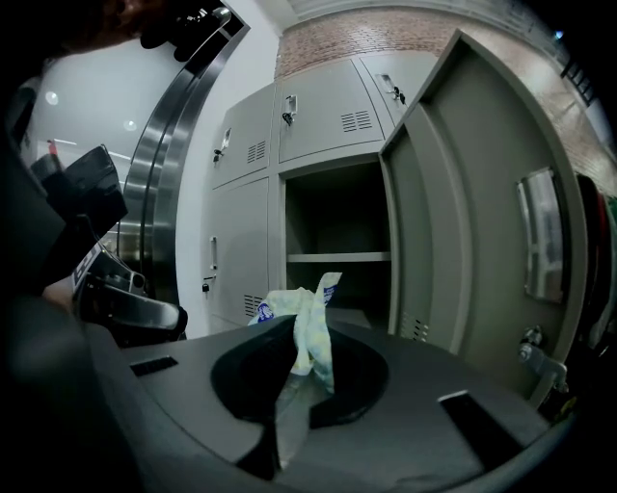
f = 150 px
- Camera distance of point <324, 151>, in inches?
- Estimated at 12.0 in.
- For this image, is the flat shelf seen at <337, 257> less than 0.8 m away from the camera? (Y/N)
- Y
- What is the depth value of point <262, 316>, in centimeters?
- Roughly 13.3 cm from the viewpoint.
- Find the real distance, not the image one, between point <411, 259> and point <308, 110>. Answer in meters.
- roughly 0.451 m
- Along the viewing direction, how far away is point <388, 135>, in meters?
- 0.248 m from the camera.
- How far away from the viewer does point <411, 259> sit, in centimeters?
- 21.2 cm or so.
